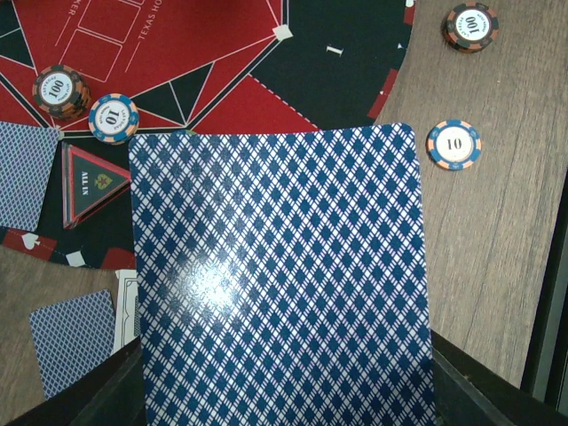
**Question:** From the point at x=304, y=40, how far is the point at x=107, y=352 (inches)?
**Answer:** Roughly 11.5 inches in a straight line.

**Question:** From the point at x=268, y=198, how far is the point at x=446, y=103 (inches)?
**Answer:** Roughly 10.0 inches in a straight line.

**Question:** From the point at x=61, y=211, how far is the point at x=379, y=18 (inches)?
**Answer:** Roughly 11.9 inches in a straight line.

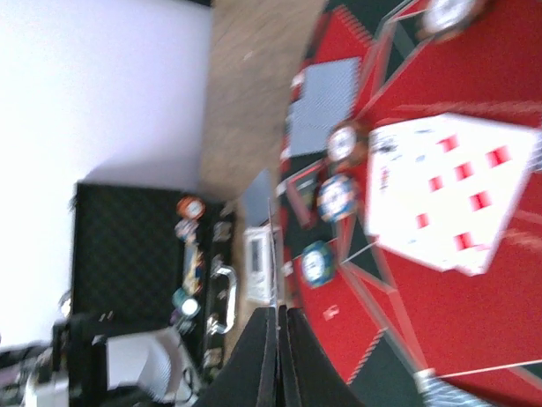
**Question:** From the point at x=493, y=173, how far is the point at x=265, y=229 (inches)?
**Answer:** Roughly 10.2 inches in a straight line.

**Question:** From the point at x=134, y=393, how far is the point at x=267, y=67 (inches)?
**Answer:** Roughly 16.4 inches in a straight line.

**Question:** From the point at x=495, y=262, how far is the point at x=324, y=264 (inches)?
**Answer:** Roughly 5.7 inches in a straight line.

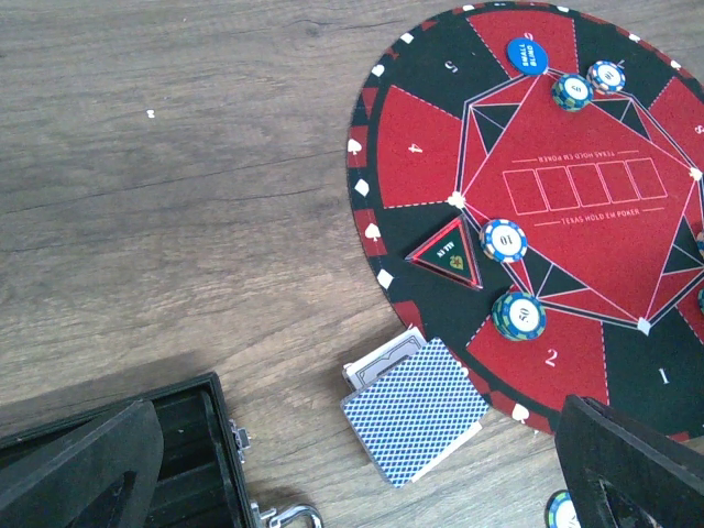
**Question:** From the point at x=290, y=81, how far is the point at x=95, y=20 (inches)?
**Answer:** Roughly 7.1 inches in a straight line.

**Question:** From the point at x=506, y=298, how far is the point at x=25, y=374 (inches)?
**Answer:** Roughly 14.0 inches in a straight line.

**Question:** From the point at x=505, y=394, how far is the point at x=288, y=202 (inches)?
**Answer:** Roughly 9.3 inches in a straight line.

